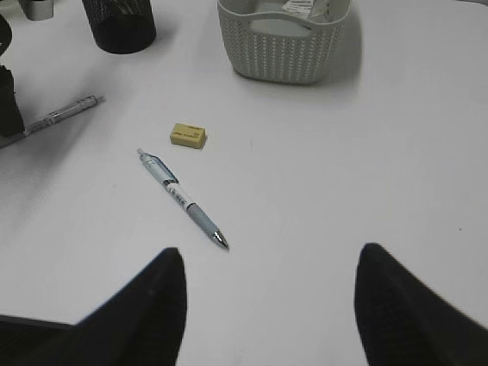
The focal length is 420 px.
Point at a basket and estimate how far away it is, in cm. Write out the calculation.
Position in the image: (284, 46)
Endpoints: (223, 43), (340, 43)
Apparent size = 340 − 223 = 117 px
True size ≈ 13.3 cm
Distance = focal length × true size ÷ apparent size = 420 × 13.3 ÷ 117 = 47.7 cm
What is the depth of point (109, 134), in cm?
44.7
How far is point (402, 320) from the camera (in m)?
0.087
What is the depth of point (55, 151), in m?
0.430
